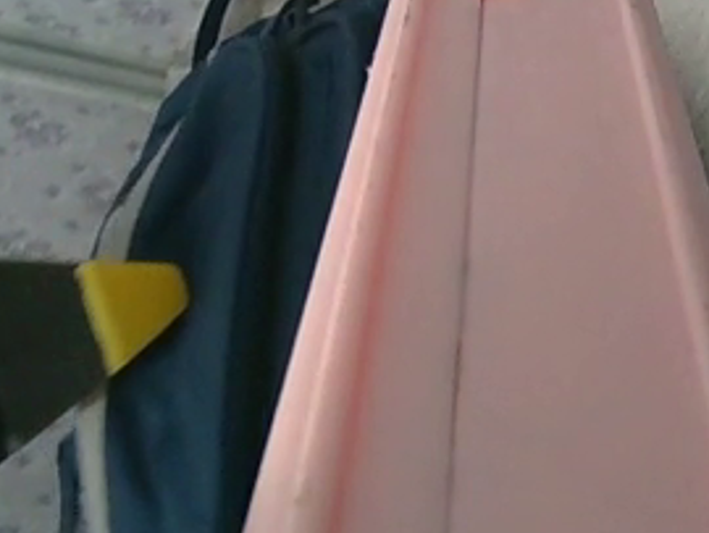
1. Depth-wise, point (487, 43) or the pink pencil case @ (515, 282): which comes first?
Looks like the pink pencil case @ (515, 282).
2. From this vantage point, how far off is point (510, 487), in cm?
Close to 6.0 cm.
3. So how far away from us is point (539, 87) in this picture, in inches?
3.6 in or so.
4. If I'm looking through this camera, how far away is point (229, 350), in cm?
It's about 30.0 cm away.
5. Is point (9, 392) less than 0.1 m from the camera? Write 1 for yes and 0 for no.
0
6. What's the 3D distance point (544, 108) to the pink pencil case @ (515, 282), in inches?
It comes to 0.9 in.
